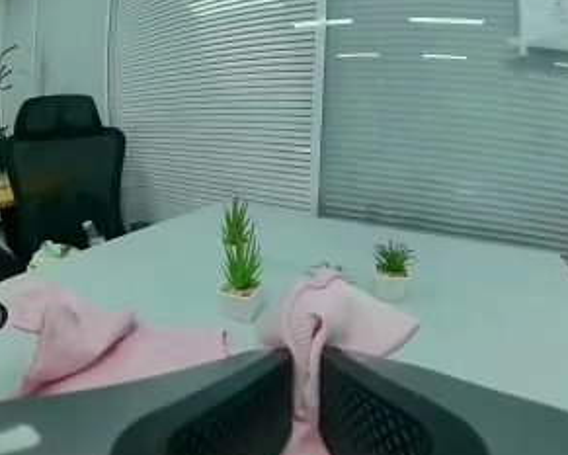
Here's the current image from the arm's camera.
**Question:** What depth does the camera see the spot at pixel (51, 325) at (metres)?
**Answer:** Estimated at 0.283 metres.

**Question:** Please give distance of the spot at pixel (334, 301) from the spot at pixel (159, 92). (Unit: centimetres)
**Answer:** roughly 126.0 centimetres

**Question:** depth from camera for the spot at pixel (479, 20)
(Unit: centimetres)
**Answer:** The depth is 54.8 centimetres.

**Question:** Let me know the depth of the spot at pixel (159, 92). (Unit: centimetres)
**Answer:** Approximately 110.4 centimetres.

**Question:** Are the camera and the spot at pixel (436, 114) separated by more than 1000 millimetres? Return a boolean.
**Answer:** false

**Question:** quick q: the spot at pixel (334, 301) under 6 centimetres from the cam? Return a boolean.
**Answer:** false

